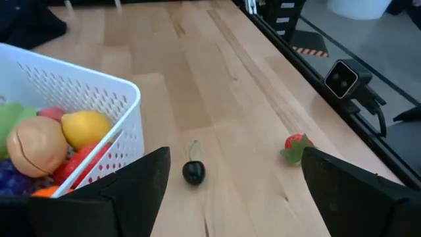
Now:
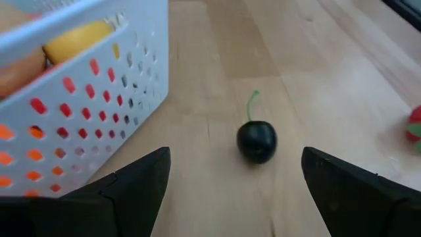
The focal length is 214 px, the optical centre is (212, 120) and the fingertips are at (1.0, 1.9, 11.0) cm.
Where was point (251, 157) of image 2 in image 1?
[190, 182]
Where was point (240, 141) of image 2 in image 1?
[184, 173]
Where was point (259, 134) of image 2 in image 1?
[194, 169]
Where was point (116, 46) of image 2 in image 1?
[118, 142]
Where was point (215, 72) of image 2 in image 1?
[170, 128]
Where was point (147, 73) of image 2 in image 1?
[133, 147]
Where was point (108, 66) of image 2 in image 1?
[115, 153]
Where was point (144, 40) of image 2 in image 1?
[130, 133]
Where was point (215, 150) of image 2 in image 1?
[171, 180]
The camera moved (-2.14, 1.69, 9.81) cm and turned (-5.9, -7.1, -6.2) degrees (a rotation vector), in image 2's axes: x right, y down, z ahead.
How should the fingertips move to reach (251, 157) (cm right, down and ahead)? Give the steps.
In image 1: (190, 182)
Lens distortion: small
Without the rotation = (190, 182) rotated by (5.9, 7.1, 6.2) degrees = (212, 157)
Disparity in x = 212 - 251 = -39 px
Pixels from centre = 212 - 212 = 0 px
Depth = (focal length · move right - pixels from centre · move ahead) / disparity = (214 · (-2.14) - 0 · 9.81) / (-39) = (-457.96 - 0) / (-39) = -457.96 / (-39) = 11.7 cm
Right of the camera = (x - centre x) · depth / focal length = (251 - 212) · 11.7 / 214 = 2.1 cm
Down from the camera = (y - centre y) · depth / focal length = (157 - 120) · 11.7 / 214 = 2.0 cm
Offset = (right, down, depth) - fingertips = (2.1, 2.0, 11.7) - (1.0, 1.9, 11.0) = (1.1, 0.1, 0.7) cm
Between the fingers? maybe
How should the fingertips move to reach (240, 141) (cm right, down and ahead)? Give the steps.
In image 1: (184, 173)
Lens distortion: small
Without the rotation = (184, 173) rotated by (5.9, 7.1, 6.2) degrees = (207, 148)
Disparity in x = 207 - 240 = -33 px
Pixels from centre = 207 - 212 = -5 px
Depth = (focal length · move right - pixels from centre · move ahead) / disparity = (214 · (-2.14) - (-5) · 9.81) / (-33) = (-457.96 - (-49.05)) / (-33) = -408.91 / (-33) = 12.4 cm
Right of the camera = (x - centre x) · depth / focal length = (240 - 212) · 12.4 / 214 = 1.6 cm
Down from the camera = (y - centre y) · depth / focal length = (141 - 120) · 12.4 / 214 = 1.2 cm
Offset = (right, down, depth) - fingertips = (1.6, 1.2, 12.4) - (1.0, 1.9, 11.0) = (0.6, -0.7, 1.4) cm
Between the fingers? no
